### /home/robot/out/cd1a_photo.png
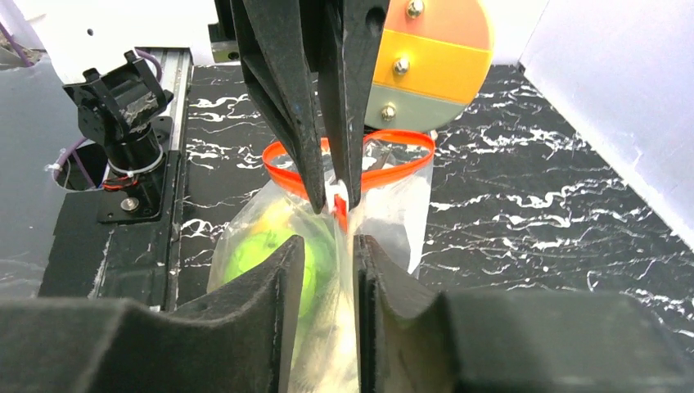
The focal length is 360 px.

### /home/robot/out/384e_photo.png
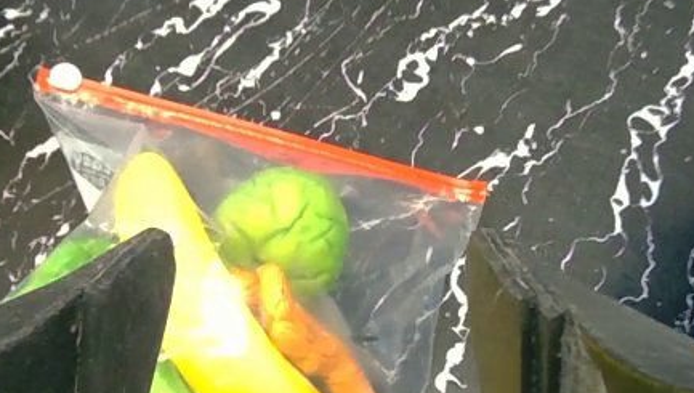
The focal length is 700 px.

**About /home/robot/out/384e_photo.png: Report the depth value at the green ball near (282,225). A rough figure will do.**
Approximately 32 cm.

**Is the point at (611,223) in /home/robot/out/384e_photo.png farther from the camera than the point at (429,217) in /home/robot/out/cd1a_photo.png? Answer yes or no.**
No.

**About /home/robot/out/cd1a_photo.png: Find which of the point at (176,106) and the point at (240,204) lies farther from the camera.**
The point at (176,106).

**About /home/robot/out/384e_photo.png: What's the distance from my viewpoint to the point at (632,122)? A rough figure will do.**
Approximately 45 cm.

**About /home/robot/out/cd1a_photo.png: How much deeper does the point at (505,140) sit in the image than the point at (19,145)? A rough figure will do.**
Approximately 15 cm.

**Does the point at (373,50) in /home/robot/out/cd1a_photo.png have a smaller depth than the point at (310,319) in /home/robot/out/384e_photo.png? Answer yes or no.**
Yes.

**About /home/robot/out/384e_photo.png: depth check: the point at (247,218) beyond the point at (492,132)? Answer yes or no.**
No.

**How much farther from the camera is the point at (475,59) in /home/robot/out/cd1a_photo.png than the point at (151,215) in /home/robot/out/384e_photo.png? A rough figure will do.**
15 cm.

